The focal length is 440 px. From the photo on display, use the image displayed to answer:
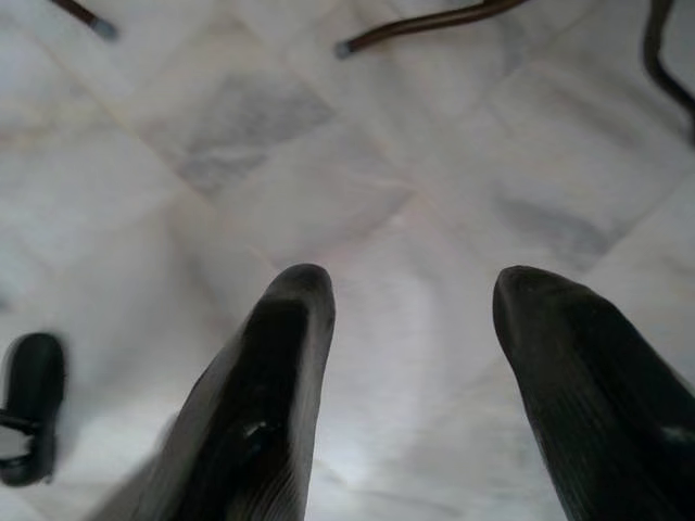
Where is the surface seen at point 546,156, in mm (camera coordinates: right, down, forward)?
(379, -187, 835)

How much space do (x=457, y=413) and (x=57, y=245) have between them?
0.655 metres

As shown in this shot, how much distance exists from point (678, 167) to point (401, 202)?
1.902ft

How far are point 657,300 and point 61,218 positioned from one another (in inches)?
40.72

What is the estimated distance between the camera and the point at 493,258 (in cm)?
75.4

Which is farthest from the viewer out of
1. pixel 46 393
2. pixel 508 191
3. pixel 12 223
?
pixel 508 191

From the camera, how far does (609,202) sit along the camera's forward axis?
83.7 centimetres

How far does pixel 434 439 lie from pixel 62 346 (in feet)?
1.853

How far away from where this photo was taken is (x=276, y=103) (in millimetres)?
708

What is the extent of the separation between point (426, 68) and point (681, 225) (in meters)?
0.576

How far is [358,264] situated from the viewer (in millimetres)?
687

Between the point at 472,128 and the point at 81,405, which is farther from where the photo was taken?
the point at 472,128

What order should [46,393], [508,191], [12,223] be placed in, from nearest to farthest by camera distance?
[46,393] → [12,223] → [508,191]

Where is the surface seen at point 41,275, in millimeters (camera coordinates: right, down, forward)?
(-447, 29, 639)

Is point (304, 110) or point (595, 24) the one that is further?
point (595, 24)

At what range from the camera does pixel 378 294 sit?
685 millimetres

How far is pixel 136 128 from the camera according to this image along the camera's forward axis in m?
0.681

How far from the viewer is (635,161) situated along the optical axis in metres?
0.851

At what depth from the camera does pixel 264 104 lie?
0.705m

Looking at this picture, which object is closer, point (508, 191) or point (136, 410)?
point (136, 410)

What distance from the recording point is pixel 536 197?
818 millimetres

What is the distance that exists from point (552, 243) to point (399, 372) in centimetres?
38.2

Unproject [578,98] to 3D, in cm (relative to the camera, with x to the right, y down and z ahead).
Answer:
(44.7, -30.5, 85.0)
